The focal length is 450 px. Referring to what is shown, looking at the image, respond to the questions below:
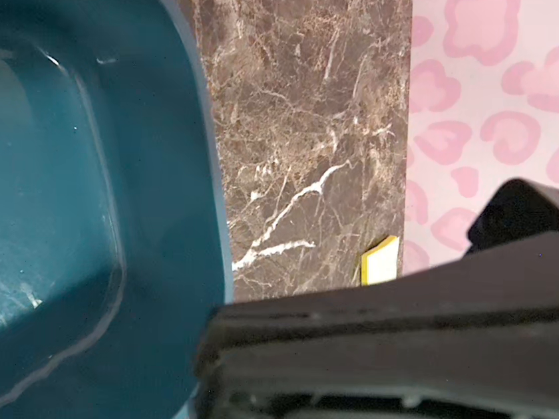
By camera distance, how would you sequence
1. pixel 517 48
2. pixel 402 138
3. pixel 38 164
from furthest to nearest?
pixel 517 48
pixel 402 138
pixel 38 164

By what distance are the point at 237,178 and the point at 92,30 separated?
0.15m

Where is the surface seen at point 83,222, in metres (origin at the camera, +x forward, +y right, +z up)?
(0.195, -0.092, -0.006)

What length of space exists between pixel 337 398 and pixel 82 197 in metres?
0.16

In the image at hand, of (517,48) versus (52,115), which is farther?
(517,48)

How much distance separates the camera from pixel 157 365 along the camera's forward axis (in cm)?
18.7

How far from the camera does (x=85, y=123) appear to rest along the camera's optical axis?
0.626 ft

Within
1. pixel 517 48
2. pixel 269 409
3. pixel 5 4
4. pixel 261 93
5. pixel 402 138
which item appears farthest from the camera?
pixel 517 48

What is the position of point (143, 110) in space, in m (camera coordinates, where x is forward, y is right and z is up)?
(0.179, -0.057, 0.038)

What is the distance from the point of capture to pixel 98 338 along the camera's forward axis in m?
0.20

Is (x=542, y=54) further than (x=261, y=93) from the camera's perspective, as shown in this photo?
Yes

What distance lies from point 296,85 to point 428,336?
28.0 centimetres

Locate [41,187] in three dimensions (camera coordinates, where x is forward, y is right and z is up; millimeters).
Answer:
(176, -102, 9)

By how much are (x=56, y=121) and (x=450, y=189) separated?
56.1 centimetres

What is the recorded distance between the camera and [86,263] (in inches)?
7.83

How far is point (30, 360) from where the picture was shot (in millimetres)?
179

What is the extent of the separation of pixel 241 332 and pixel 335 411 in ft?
0.06

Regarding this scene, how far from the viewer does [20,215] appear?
6.66 inches

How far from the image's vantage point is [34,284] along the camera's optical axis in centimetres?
17.7

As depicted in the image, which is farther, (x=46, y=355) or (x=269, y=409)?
(x=46, y=355)

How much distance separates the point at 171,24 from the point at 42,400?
15.1 cm

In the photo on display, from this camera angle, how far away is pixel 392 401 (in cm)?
7.7

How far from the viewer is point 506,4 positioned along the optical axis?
22.15 inches
